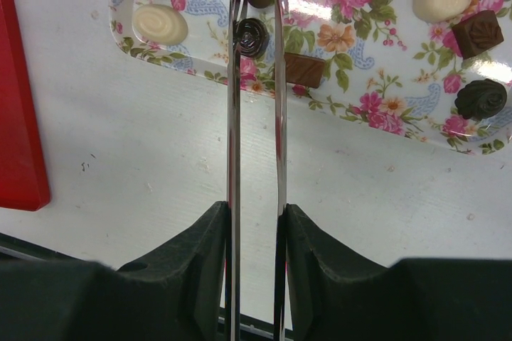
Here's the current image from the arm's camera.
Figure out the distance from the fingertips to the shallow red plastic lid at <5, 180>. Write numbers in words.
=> twenty-nine centimetres
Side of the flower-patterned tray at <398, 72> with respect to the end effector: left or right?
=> right
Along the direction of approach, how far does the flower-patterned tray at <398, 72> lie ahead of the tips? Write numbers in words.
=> eleven centimetres
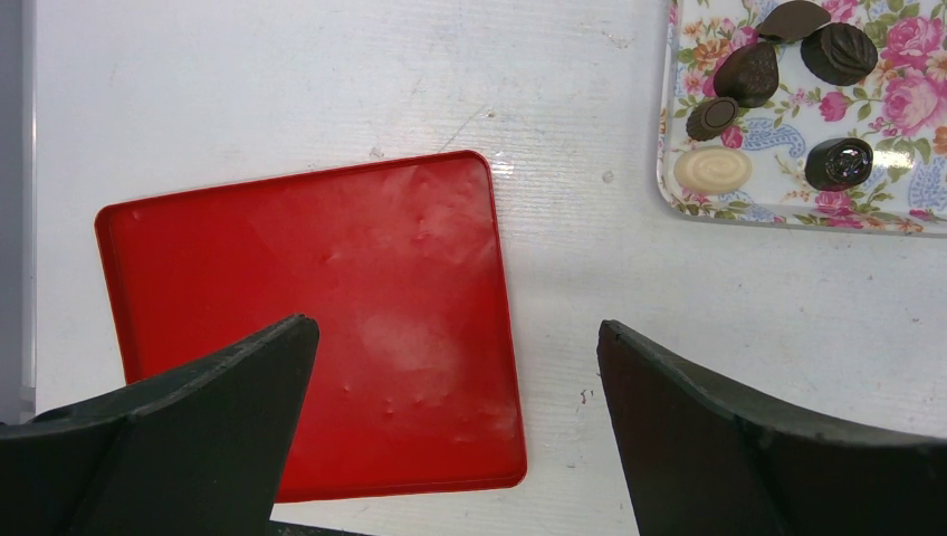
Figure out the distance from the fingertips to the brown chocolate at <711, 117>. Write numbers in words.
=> twenty centimetres
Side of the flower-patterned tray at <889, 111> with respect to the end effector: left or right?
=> right
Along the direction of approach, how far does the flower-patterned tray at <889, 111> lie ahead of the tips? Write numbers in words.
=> fifteen centimetres
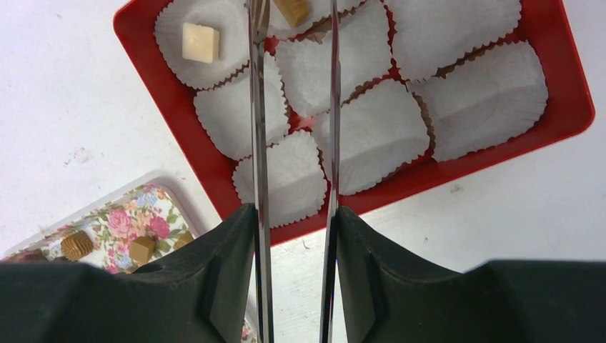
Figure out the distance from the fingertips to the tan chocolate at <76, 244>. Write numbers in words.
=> thirty-two centimetres
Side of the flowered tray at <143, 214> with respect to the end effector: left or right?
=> left
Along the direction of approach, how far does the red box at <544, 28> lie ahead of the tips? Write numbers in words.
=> eleven centimetres
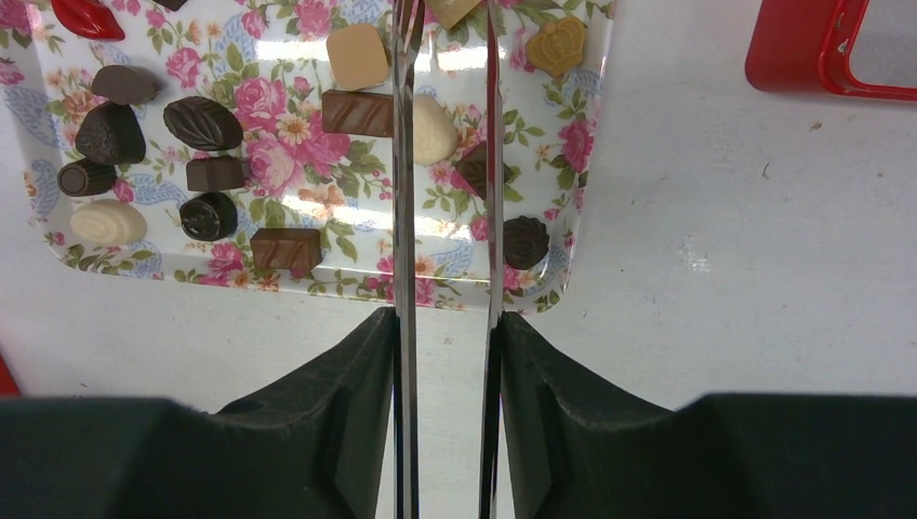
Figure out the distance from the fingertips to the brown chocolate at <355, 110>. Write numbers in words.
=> twelve centimetres
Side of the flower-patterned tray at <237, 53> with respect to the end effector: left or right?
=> left
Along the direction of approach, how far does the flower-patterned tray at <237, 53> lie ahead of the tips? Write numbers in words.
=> fourteen centimetres
